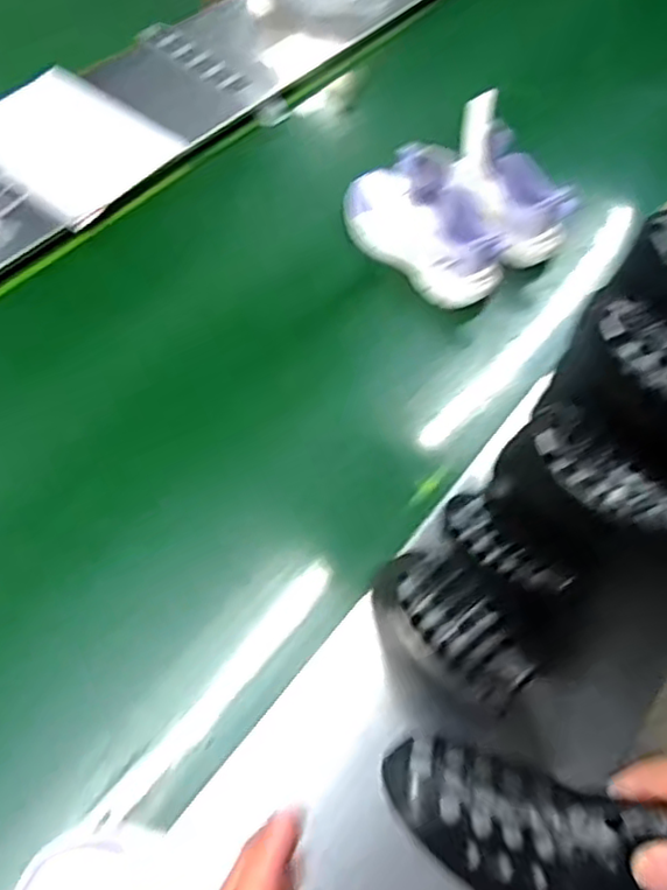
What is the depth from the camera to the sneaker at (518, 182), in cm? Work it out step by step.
Edges: (466, 104), (554, 254)
Actual span parallel to the image plane ≈ 21.0 cm
Span in pixels = sqrt((554 - 466)^2 + (254 - 104)^2) = 174 px
Focal length ≈ 730 px
Distance = focal length * actual span / span in pixels = 730 * 21.0 / 174 = 88.1 cm
